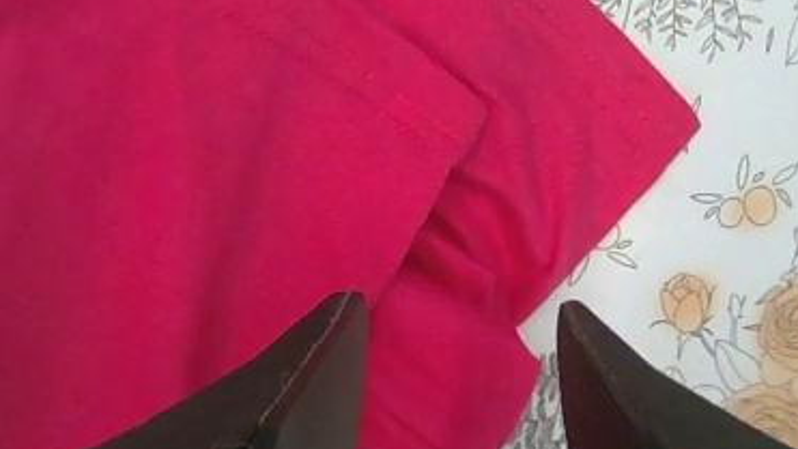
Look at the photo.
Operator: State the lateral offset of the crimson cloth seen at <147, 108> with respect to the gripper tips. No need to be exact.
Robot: Left 7 cm
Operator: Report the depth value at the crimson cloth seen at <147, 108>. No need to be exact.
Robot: 20 cm
